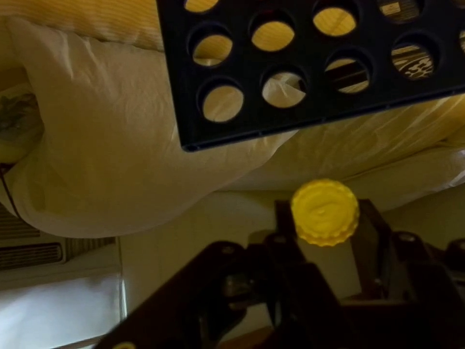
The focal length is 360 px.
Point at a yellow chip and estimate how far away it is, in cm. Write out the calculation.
Position in the image: (325, 211)
Endpoints: (318, 179), (334, 246)
Apparent size = sqrt((334 - 318)^2 + (246 - 179)^2) = 69 px
Physical size: about 3.0 cm
Distance = focal length * physical size / apparent size = 360 * 3.0 / 69 = 15.7 cm
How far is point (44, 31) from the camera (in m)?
0.396
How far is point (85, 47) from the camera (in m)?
0.426
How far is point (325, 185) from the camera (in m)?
0.157
